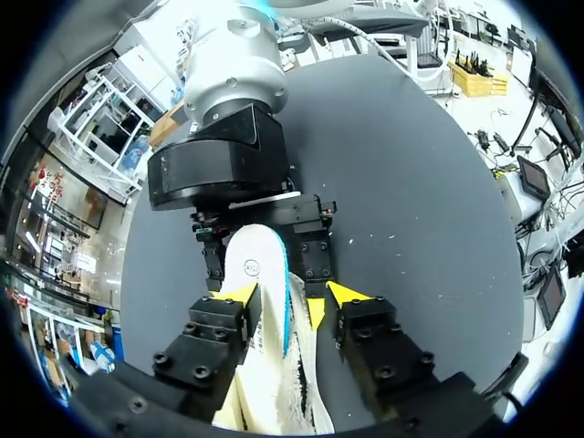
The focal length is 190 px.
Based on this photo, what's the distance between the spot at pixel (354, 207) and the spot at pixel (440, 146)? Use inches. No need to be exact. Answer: 5
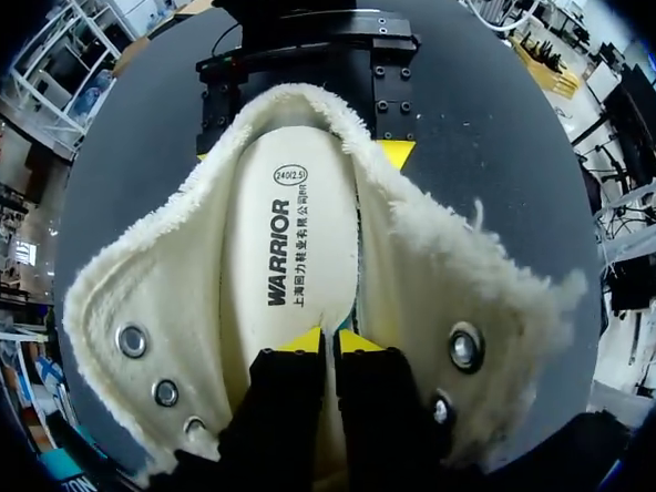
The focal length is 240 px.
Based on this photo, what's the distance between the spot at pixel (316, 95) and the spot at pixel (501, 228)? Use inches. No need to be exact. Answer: 5
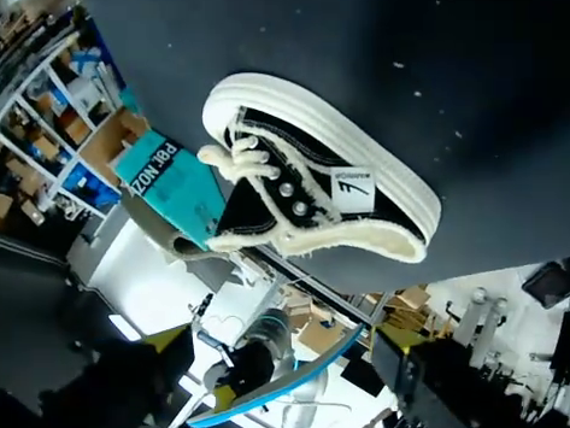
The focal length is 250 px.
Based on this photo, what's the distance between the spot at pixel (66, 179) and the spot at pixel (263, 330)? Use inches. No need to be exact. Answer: 122
